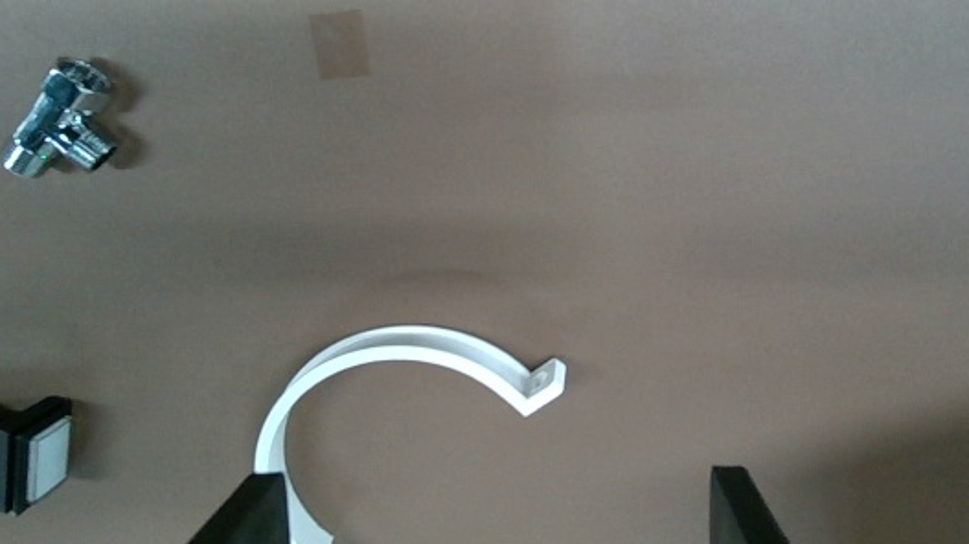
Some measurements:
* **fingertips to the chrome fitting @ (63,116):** 20.7 cm left, 9.2 cm up, 16.1 cm forward
